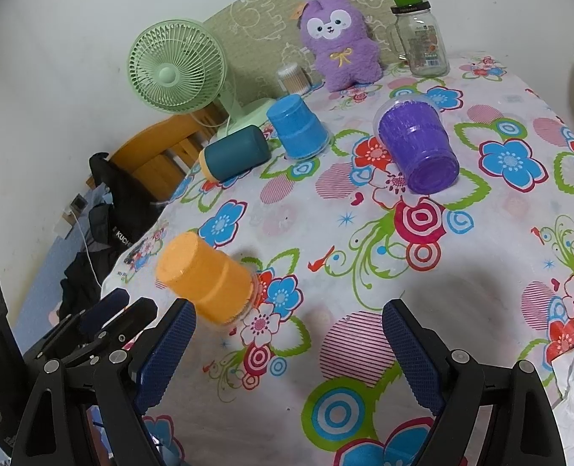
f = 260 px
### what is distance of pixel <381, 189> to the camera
10.0 inches

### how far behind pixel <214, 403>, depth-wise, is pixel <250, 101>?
18.2 inches

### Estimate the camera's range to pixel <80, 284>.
34.7 inches

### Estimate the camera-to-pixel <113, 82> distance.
24.9 inches

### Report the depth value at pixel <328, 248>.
9.5 inches

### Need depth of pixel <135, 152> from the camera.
33.6 inches

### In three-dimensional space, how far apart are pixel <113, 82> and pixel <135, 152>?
11.8 inches

